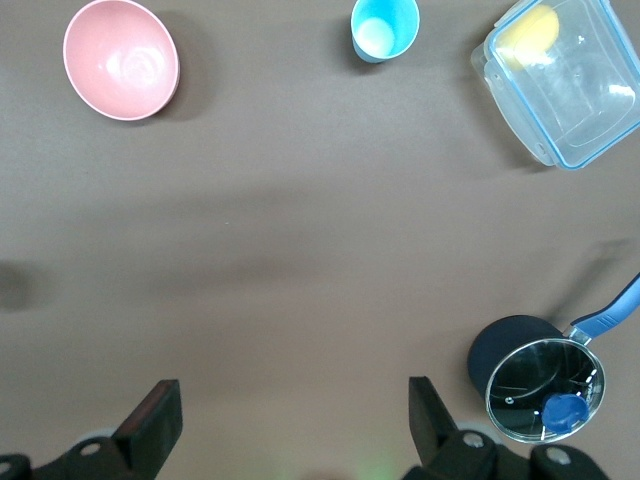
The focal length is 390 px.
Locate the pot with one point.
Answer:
(543, 389)

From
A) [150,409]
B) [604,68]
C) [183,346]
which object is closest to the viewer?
[150,409]

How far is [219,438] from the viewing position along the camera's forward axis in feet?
2.144

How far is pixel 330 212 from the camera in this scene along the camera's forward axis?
22.01 inches

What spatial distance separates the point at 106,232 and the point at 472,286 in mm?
552

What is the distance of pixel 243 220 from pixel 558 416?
0.504 metres

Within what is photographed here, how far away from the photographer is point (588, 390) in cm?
56.4

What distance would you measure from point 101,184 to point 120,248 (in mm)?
95

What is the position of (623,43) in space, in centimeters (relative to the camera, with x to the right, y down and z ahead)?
(35.2, -23.2, 45.0)

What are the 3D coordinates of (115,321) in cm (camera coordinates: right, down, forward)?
(-32.1, 12.4, 59.6)

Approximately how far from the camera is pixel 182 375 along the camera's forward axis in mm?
621

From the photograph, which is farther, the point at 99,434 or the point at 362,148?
the point at 99,434

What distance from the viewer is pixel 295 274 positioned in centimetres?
58.2

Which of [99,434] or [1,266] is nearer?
[1,266]

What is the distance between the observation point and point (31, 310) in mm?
588

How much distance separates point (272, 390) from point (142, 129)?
44.3cm

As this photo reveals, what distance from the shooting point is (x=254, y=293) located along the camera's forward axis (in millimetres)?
588

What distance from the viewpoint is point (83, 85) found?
0.476 meters
